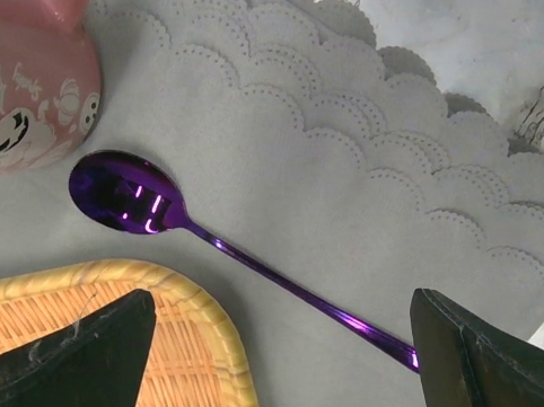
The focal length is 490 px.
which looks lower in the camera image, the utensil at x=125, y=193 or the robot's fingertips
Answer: The robot's fingertips.
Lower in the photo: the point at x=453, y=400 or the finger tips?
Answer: The point at x=453, y=400.
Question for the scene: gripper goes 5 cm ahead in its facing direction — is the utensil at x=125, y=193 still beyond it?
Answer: Yes.
